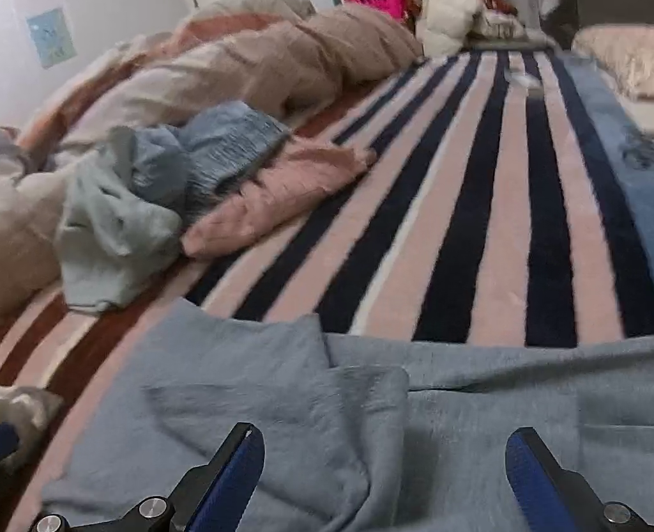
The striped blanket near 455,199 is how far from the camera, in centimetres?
34.0 cm
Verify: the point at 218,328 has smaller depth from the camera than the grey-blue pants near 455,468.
No
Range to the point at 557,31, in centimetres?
145.7 cm
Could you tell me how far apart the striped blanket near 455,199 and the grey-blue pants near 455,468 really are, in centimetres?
25.7 cm
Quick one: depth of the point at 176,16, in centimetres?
257.3 cm
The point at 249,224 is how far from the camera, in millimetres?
363 mm
